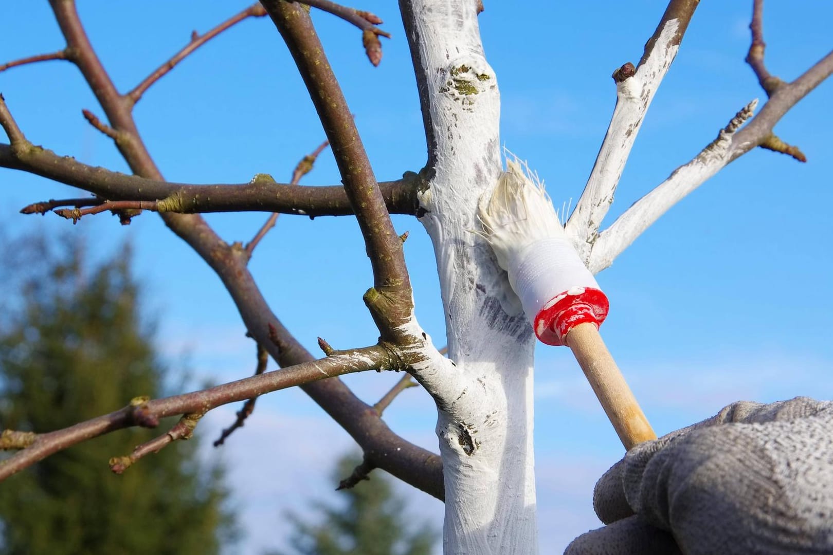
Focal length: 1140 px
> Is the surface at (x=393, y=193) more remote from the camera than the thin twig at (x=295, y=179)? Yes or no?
no
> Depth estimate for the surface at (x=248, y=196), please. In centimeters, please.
70.5 cm.
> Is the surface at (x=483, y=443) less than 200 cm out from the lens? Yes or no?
yes
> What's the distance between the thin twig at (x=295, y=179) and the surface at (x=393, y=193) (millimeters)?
Approximately 261 mm.
